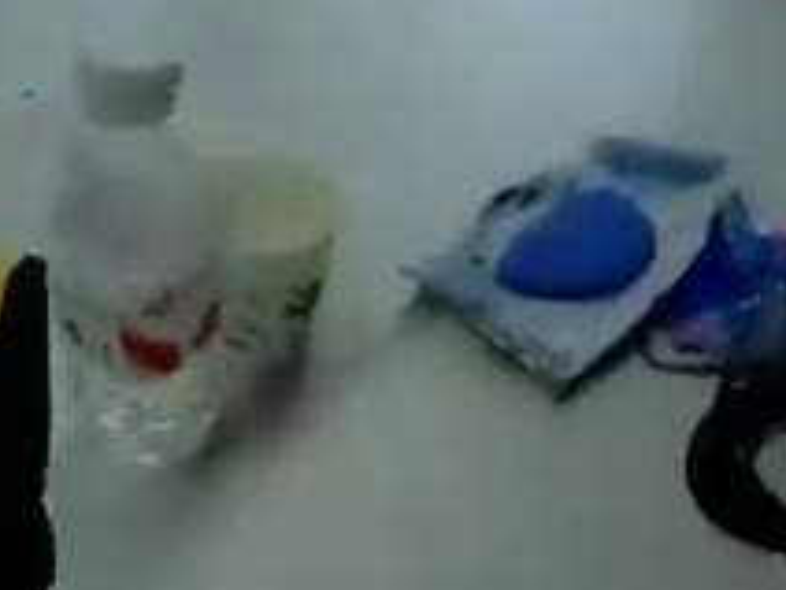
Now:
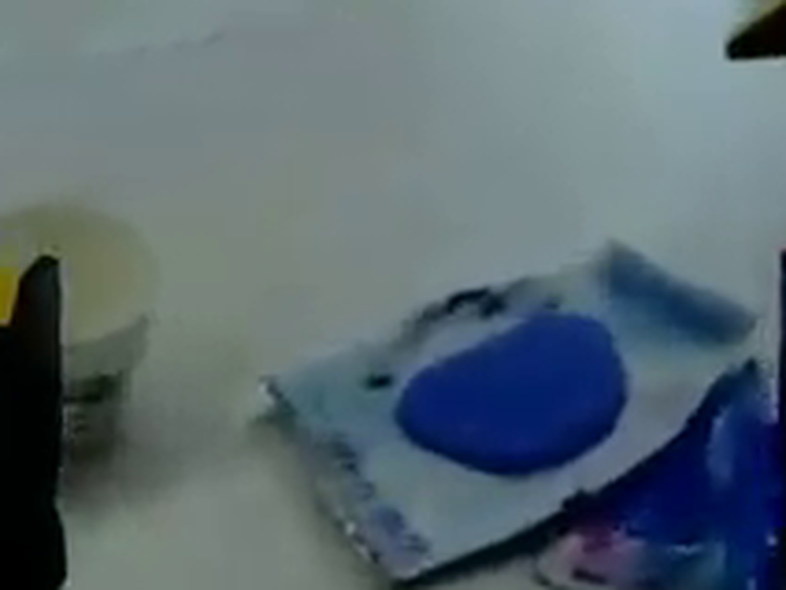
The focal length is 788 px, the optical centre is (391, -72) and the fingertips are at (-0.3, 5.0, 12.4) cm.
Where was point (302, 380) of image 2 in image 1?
[427, 267]
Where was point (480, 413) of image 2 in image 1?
[557, 266]
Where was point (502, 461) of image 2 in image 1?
[590, 292]
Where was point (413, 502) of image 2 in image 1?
[546, 331]
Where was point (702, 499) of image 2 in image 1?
[740, 277]
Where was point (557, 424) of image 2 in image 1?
[616, 261]
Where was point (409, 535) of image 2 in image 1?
[555, 353]
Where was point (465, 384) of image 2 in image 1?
[538, 249]
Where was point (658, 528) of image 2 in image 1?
[719, 303]
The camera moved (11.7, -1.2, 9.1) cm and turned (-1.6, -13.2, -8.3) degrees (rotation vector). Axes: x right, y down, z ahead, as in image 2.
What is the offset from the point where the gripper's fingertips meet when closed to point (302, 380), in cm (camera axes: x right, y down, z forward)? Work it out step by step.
In image 1: (427, 267)
Lens distortion: large, but it mostly cancels out here
Corrected for the turn = (427, 267) rotated by (1.6, 13.2, 8.3) degrees = (562, 266)
Parallax in x = 562 - 302 = 260 px
Pixels from centre = 562 - 391 = 171 px
Depth = (focal length × move right - pixels from centre × move ahead) / parallax = (788 × 11.7 - 171 × 9.1) / 260 = (9219.6 - 1556.1) / 260 = 7663.5 / 260 = 29.5 cm
Right of the camera ≈ -3.8 cm
Down from the camera ≈ 19.2 cm
Offset = (right, down, depth) - fingertips = (-3.8, 19.2, 29.5) - (-0.3, 5.0, 12.4) = (-3.5, 14.2, 17.1) cm
Between the fingers? no
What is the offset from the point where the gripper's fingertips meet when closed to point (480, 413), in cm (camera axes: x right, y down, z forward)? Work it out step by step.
In image 1: (557, 266)
Lens distortion: large, but it mostly cancels out here
Corrected for the turn = (557, 266) rotated by (1.6, 13.2, 8.3) degrees = (702, 298)
Parallax in x = 702 - 480 = 222 px
Pixels from centre = 702 - 391 = 311 px
Depth = (focal length × move right - pixels from centre × move ahead) / parallax = (788 × 11.7 - 311 × 9.1) / 222 = (9219.6 - 2830.1) / 222 = 6389.5 / 222 = 28.8 cm
Right of the camera ≈ 3.7 cm
Down from the camera ≈ 20.6 cm
Offset = (right, down, depth) - fingertips = (3.7, 20.6, 28.8) - (-0.3, 5.0, 12.4) = (4.0, 15.6, 16.4) cm
Between the fingers? no
